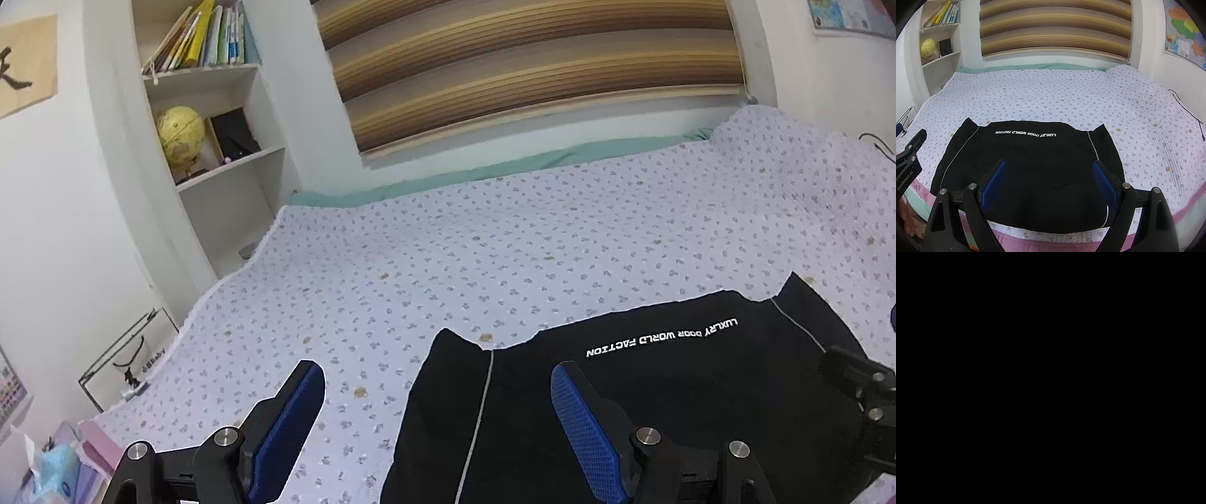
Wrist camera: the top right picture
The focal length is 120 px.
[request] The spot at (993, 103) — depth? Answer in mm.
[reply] Its depth is about 631mm.
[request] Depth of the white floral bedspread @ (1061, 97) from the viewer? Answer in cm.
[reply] I'd estimate 67.4cm.
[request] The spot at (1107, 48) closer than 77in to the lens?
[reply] yes
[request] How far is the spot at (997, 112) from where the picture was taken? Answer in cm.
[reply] Approximately 57.5cm.
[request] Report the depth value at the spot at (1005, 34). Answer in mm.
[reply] The spot at (1005, 34) sits about 772mm away.
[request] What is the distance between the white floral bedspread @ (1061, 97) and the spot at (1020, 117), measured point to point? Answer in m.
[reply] Roughly 0.269m in a straight line.
